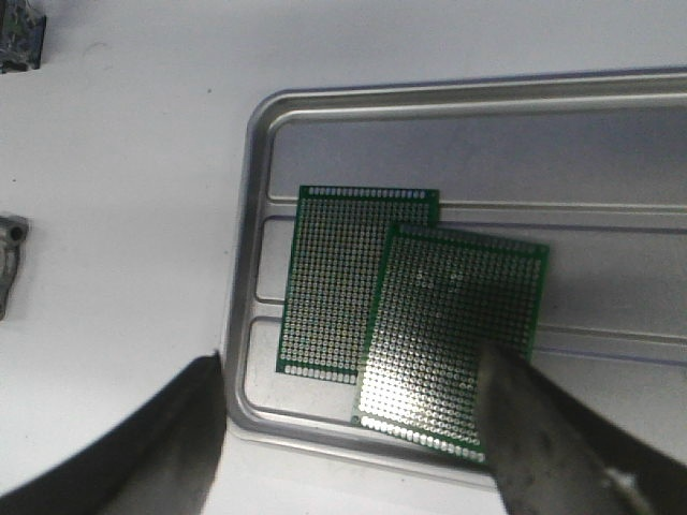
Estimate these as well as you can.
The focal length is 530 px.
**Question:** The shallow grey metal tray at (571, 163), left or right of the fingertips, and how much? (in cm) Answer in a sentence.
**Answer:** Centering the tool tip on the shallow grey metal tray at (571, 163) calls for a sideways translation of 8.3cm to the right.

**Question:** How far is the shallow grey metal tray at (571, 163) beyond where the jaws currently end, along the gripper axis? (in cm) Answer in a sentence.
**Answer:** The forward offset of the shallow grey metal tray at (571, 163) from the gripper's fingertips along the tool axis is 10.0cm.

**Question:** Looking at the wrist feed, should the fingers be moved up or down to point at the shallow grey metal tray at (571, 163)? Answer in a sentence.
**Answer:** Per the wrist feed, pointing the jaws at the shallow grey metal tray at (571, 163) needs a move up.

